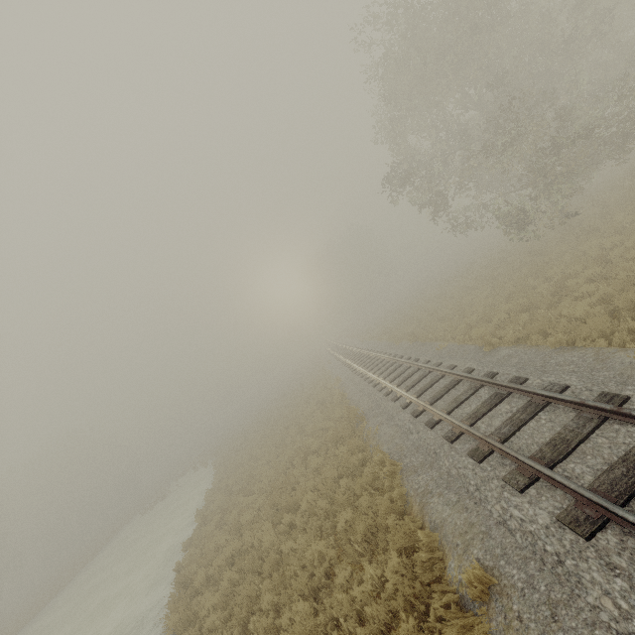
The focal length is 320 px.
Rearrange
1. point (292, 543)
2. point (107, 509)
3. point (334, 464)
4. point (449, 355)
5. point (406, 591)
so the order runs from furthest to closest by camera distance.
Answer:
point (107, 509)
point (449, 355)
point (334, 464)
point (292, 543)
point (406, 591)

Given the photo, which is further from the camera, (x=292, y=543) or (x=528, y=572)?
(x=292, y=543)

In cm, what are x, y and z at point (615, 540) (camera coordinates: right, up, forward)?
(356, -266, 379)

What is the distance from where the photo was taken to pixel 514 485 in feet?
17.5

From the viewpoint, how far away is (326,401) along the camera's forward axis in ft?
75.9

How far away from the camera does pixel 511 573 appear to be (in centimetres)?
439

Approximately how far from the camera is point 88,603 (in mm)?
21562

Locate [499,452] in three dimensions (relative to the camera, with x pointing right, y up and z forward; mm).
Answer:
(3557, -2646, 6203)

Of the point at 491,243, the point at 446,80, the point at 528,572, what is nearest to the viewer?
the point at 528,572

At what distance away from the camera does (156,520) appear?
3123cm

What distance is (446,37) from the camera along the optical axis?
1642 centimetres

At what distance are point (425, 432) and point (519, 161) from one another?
673 inches

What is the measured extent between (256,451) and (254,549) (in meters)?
12.6

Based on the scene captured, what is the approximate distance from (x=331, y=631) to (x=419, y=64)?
2610 cm

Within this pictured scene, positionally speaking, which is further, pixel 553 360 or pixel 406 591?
pixel 553 360

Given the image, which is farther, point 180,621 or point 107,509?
point 107,509

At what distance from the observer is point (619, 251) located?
37.2 ft

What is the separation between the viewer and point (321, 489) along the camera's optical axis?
410 inches
